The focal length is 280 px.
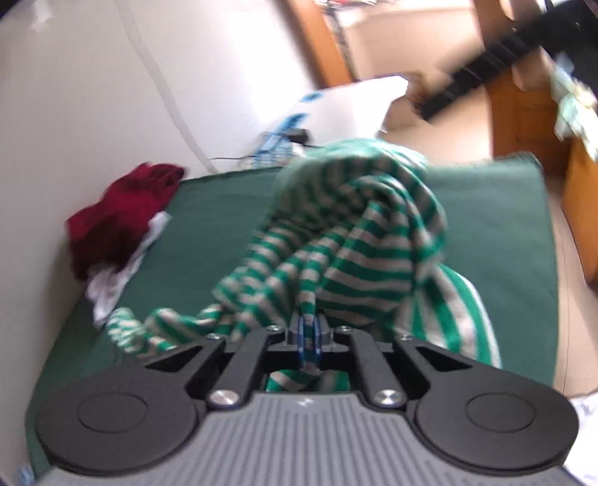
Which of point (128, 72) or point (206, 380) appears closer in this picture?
point (206, 380)

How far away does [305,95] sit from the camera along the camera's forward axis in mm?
1153

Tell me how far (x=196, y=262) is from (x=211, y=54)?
0.76 m

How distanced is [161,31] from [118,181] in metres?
0.51

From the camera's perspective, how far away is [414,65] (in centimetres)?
183.4

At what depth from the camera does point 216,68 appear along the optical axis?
75.1 cm

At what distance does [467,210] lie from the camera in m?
0.25

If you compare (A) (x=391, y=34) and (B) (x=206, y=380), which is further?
(A) (x=391, y=34)

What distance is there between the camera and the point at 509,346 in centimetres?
15.6

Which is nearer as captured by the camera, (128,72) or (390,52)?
(128,72)

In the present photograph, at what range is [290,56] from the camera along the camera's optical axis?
103.3 cm

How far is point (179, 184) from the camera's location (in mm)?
623

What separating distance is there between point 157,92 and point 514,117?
1637 millimetres

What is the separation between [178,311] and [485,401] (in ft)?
1.18

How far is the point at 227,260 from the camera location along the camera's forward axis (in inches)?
14.18

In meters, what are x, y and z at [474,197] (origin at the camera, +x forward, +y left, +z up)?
(0.255, -0.185, 0.056)

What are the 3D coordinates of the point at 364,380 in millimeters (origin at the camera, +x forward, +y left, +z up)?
(67, -16, -35)

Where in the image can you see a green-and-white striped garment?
[347, 239]

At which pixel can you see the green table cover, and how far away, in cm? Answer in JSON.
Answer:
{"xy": [224, 209], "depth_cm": 45.2}
